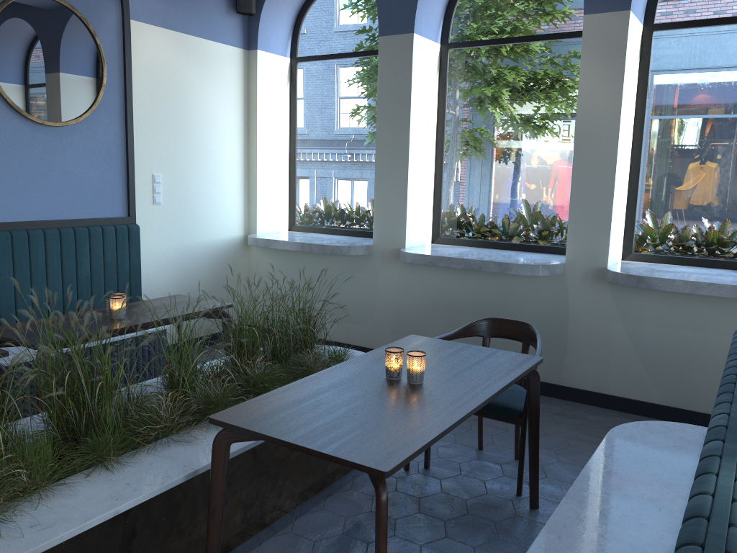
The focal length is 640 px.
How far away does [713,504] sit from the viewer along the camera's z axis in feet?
4.10

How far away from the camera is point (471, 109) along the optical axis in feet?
17.4

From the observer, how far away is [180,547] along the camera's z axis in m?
2.39

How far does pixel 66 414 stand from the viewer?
91.1 inches

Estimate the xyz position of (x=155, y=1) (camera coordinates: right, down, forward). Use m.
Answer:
(-1.66, -2.14, 4.96)

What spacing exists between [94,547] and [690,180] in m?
4.29

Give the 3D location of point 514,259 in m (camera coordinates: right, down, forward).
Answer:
(1.07, -0.12, 4.64)

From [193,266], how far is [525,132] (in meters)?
3.02

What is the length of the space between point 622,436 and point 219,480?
1779 mm

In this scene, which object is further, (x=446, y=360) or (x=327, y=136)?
(x=327, y=136)

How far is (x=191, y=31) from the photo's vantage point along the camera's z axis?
17.4 feet

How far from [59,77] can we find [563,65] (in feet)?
12.0

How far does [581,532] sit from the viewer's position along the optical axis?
2.06m

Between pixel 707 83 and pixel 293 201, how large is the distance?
3.73 metres

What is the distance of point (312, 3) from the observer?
6.02m

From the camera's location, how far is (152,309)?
3.75 metres

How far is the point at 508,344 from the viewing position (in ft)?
15.9

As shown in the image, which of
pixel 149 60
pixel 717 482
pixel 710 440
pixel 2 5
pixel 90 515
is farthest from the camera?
pixel 149 60

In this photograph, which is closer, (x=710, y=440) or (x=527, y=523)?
(x=710, y=440)

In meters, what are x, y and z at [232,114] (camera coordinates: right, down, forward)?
(-1.23, -1.47, 5.79)

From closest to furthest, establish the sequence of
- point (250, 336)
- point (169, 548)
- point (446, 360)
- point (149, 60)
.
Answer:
point (169, 548)
point (446, 360)
point (250, 336)
point (149, 60)

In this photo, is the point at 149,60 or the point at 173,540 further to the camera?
the point at 149,60

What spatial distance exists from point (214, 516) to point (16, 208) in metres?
3.00
